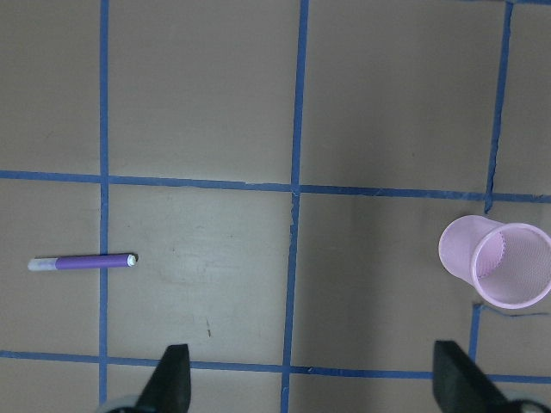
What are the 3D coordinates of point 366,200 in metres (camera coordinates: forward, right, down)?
(0.499, 0.109, -0.007)

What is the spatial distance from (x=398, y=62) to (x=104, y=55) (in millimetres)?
356

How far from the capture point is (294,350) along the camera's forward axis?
52.2 cm

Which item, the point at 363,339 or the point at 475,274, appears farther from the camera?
the point at 363,339

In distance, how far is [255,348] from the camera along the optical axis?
0.522 meters

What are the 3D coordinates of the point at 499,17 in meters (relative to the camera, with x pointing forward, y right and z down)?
(0.473, 0.263, -0.225)

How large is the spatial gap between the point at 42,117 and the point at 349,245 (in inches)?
16.35

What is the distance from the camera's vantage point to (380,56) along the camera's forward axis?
480mm

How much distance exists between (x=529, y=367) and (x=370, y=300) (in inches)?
9.08

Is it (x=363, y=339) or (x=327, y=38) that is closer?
(x=327, y=38)

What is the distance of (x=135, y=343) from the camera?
0.523 m

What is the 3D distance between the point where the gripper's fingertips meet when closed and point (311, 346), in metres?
0.383

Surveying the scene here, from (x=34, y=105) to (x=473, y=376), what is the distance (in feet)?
1.795

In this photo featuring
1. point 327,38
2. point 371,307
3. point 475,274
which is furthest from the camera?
point 371,307

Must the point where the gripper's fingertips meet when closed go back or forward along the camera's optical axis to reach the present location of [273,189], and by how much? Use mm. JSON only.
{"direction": "forward", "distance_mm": 339}

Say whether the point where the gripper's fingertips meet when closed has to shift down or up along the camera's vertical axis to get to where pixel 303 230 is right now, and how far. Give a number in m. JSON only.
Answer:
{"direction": "up", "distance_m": 0.028}

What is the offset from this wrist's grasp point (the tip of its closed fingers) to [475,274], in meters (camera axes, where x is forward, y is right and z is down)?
(0.248, 0.190, 0.013)

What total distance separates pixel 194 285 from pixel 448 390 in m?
0.419

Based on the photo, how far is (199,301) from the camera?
51.6cm

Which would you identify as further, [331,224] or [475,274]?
[331,224]

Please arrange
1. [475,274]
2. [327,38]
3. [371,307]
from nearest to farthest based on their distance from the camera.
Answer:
[475,274], [327,38], [371,307]

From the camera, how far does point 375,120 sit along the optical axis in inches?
19.22

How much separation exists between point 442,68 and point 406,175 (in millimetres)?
134

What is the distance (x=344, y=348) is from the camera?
1.708 feet

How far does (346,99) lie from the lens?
0.486 meters

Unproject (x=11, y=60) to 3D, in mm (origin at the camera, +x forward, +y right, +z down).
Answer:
(484, -328, -178)

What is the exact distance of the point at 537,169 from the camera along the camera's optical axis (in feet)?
1.614
